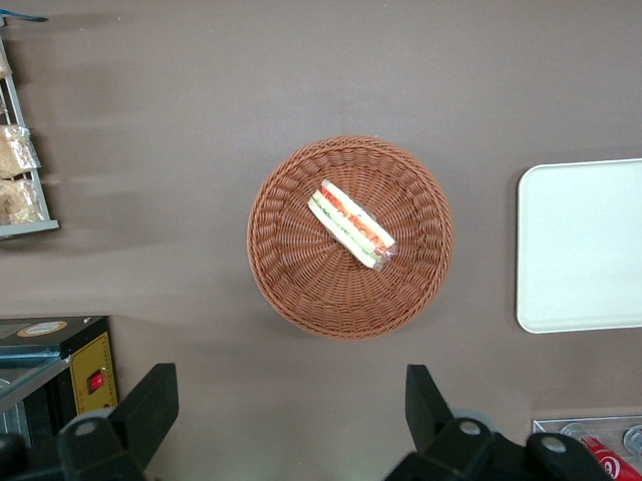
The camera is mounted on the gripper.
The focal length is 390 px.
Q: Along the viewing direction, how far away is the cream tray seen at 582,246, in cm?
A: 60.2 centimeters
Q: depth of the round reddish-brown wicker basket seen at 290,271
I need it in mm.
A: 603 millimeters
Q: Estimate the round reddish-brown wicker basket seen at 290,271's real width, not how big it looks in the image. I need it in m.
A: 0.292 meters
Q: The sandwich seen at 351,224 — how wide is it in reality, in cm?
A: 5.2 centimeters
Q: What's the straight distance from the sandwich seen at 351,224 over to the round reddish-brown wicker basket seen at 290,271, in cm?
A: 14.7 centimeters
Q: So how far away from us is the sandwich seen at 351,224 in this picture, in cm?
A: 50.5 centimeters
